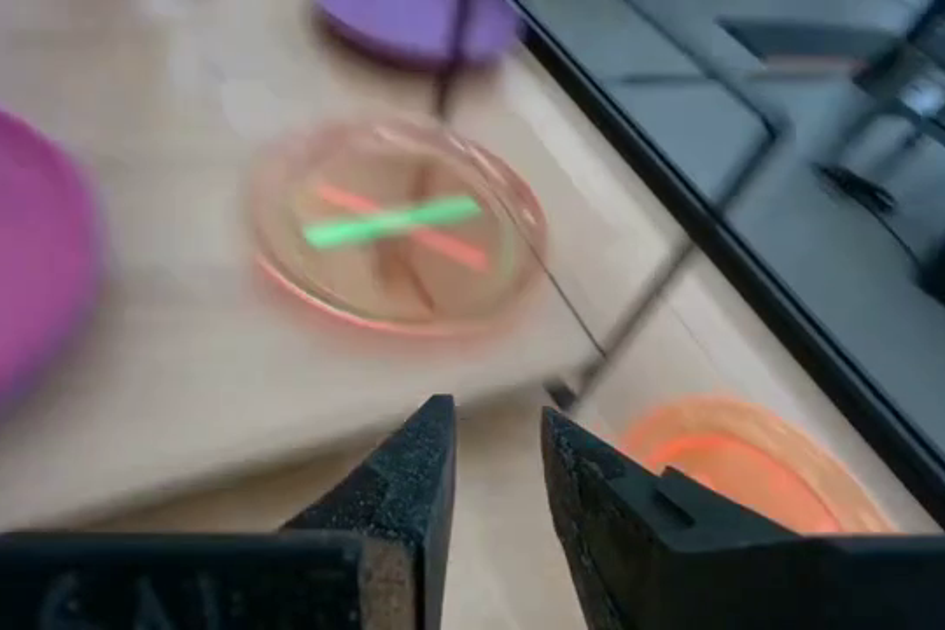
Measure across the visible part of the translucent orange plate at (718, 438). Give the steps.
Actual size ≈ 13.1 cm
Edges: (649, 415), (878, 511)
Size in pixels = sqrt((878 - 649)^2 + (511 - 415)^2) = 248 px
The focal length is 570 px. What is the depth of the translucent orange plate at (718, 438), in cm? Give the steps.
Depth = focal length * actual size / size in pixels = 570 * 13.1 / 248 = 30.1 cm
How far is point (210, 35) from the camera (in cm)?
43.9
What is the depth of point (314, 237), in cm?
28.1
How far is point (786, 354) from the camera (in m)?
0.363
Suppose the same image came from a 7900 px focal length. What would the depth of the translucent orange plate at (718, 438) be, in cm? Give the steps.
Depth = focal length * actual size / size in pixels = 7900 * 13.1 / 248 = 417.3 cm
